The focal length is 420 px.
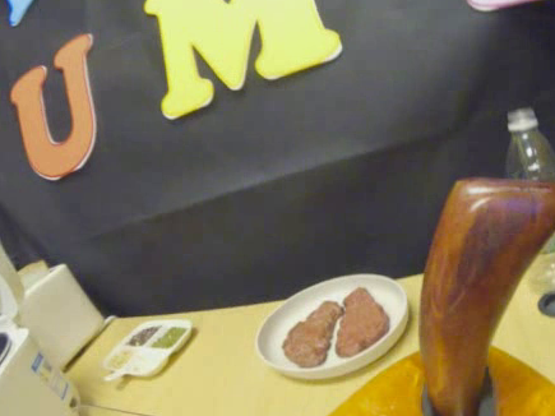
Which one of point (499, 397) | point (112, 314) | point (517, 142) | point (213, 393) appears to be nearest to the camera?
point (499, 397)

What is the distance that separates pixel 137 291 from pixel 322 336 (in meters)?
0.57

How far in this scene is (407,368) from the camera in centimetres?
12.2

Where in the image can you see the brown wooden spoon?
[480, 271]

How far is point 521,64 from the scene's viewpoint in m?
0.49

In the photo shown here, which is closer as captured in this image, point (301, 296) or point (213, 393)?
point (213, 393)

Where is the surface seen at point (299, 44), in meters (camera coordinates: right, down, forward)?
(0.017, -0.307, 0.642)

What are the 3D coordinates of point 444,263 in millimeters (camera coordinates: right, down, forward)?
(37, 15, 85)

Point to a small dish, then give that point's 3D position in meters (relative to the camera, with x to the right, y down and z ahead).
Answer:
(146, 342), at (-0.253, 0.256, 0.662)

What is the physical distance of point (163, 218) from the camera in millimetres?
833

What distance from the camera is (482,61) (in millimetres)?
515

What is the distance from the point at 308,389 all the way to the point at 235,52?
609mm

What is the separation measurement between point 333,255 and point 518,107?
42.6 cm

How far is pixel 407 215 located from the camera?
64.7 centimetres

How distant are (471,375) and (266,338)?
45.8 centimetres

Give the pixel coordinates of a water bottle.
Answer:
(535, 162)

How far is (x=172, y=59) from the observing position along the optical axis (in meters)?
0.74

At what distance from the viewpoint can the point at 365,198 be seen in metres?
0.67

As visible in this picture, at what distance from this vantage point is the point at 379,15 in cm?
56.8

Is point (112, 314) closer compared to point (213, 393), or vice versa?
point (213, 393)
